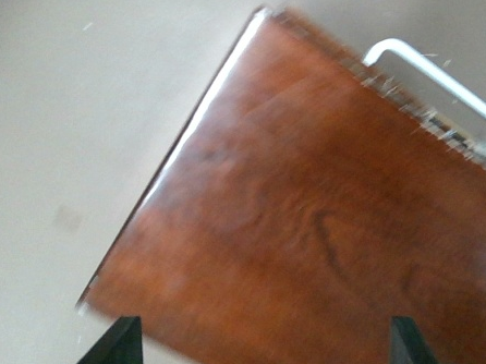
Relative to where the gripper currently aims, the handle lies 14 centimeters right and 17 centimeters up.
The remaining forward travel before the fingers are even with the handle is 35 centimeters.
